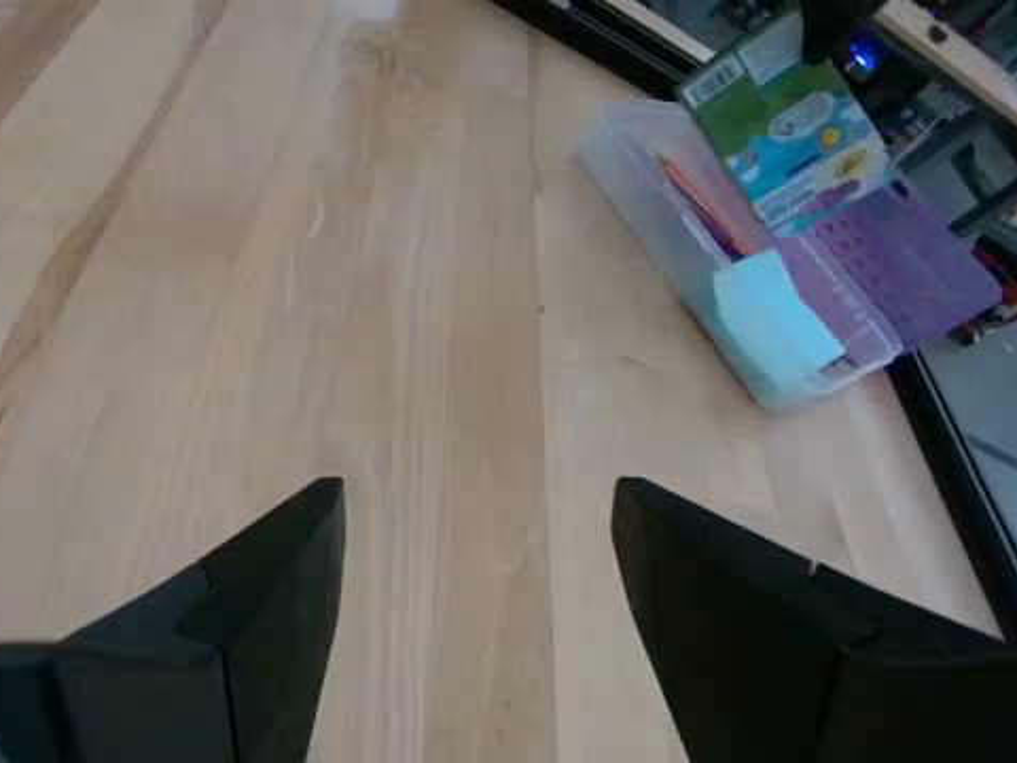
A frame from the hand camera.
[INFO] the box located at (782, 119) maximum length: 11.0 centimetres
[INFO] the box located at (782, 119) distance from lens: 38.4 centimetres
